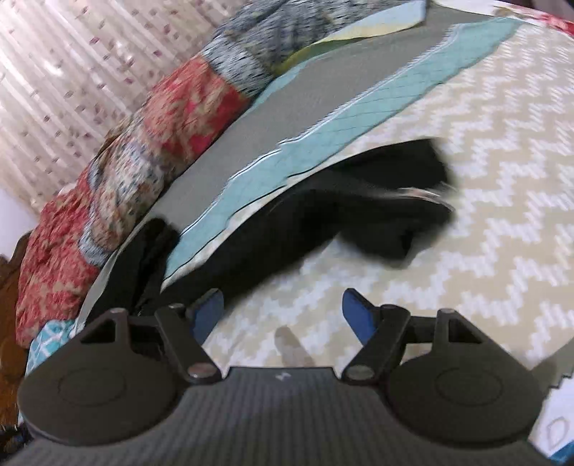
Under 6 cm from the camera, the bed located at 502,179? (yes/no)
no
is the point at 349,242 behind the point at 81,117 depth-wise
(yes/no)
no
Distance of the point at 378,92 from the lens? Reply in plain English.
Roughly 28.3 cm.
